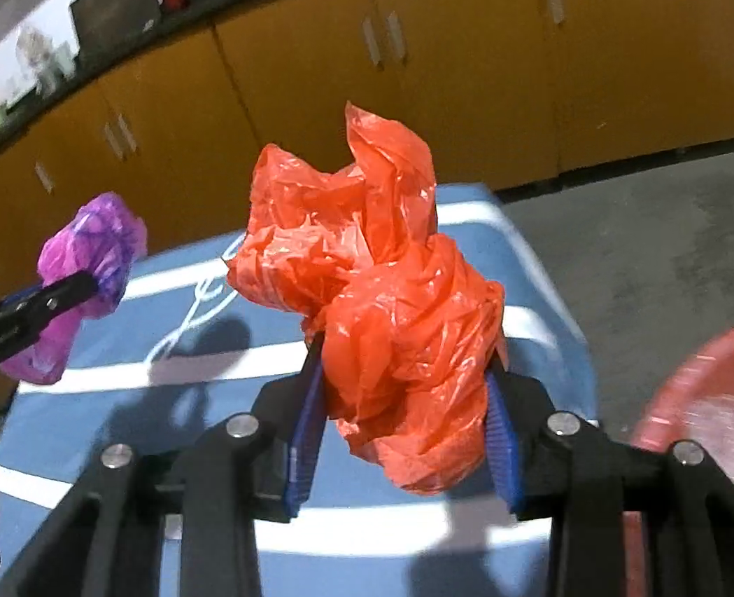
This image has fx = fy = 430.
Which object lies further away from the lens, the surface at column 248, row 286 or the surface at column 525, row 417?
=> surface at column 248, row 286
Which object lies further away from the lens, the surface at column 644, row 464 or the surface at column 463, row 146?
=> surface at column 463, row 146
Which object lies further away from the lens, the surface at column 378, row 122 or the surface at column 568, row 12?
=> surface at column 568, row 12
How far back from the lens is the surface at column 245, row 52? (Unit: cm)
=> 85.8
